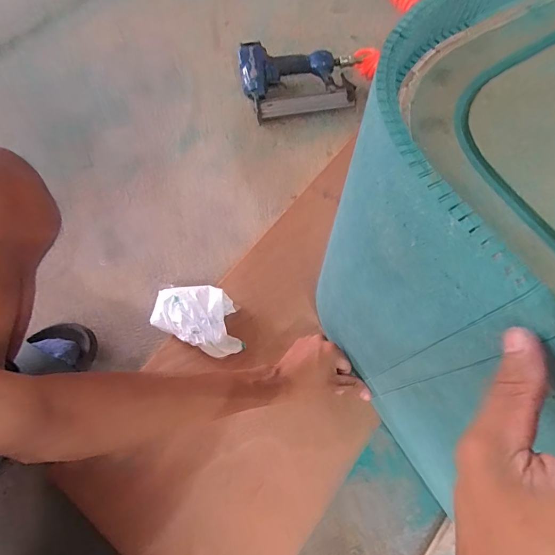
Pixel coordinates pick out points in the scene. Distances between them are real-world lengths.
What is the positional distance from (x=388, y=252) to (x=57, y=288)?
22.63 inches

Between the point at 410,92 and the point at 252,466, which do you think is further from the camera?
the point at 252,466

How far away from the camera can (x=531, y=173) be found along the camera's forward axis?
0.242 meters

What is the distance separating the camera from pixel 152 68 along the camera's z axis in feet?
2.750

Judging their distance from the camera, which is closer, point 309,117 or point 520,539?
point 520,539

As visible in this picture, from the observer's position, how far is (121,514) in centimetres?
49.7

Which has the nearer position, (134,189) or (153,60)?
(134,189)

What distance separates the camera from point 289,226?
0.650 m

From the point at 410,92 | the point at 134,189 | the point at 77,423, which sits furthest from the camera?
the point at 134,189

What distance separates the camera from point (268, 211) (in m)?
0.682

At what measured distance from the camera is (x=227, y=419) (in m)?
0.528

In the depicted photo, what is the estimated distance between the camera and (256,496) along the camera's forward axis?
49.6 cm

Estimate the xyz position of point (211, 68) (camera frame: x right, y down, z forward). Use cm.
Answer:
(-14.4, -45.9, 81.2)

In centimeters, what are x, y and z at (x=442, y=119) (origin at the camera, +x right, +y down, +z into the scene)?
(11.5, -11.0, 25.8)

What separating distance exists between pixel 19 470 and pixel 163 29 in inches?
35.70

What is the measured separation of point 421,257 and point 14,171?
31.3 cm

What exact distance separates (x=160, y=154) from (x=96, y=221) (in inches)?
7.59

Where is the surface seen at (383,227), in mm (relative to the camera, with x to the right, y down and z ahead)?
(76, -36, 265)

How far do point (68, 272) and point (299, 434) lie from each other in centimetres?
46.4

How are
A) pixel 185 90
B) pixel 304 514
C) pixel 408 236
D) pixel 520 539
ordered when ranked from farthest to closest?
pixel 185 90
pixel 304 514
pixel 408 236
pixel 520 539

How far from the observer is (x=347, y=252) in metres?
0.363

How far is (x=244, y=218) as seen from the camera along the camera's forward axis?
675 millimetres

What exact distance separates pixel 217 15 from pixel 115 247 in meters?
0.616
